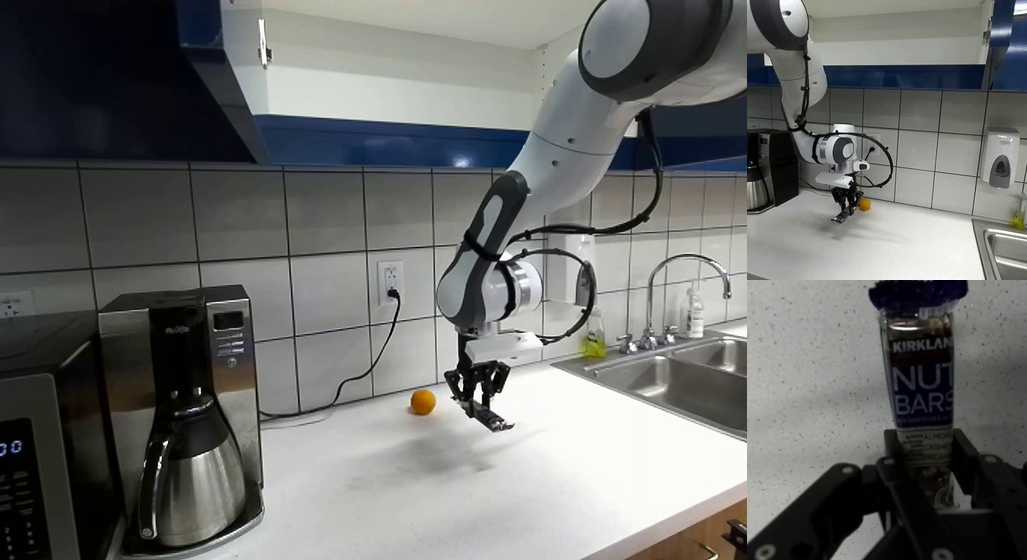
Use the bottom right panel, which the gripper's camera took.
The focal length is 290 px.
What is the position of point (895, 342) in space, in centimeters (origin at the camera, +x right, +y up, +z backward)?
(0.4, 3.6, -13.2)

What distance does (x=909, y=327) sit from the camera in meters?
0.130

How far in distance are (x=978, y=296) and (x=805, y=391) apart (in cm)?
15.3

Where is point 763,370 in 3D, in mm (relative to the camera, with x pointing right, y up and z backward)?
(-102, 41, -230)

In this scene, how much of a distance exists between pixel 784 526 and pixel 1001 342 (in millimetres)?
207

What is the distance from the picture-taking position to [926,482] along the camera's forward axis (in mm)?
164

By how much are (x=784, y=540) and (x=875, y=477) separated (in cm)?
5.0

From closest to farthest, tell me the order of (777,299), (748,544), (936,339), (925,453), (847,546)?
(748,544)
(936,339)
(925,453)
(777,299)
(847,546)

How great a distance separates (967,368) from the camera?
0.770 ft

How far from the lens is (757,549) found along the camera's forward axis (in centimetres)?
7.9

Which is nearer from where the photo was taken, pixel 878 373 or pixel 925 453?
pixel 925 453

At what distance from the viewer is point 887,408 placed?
0.246 m

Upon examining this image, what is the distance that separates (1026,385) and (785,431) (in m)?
0.210

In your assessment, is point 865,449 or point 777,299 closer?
point 777,299

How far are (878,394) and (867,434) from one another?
39mm

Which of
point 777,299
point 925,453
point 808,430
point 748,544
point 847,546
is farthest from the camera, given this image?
point 847,546

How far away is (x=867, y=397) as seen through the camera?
24.2 cm

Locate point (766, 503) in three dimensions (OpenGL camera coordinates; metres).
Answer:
(-0.122, -0.086, -0.284)

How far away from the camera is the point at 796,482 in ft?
0.902

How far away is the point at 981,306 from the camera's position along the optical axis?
0.216m

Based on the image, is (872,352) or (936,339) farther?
(872,352)

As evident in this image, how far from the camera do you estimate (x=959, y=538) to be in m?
0.087

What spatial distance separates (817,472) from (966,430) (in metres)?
0.144
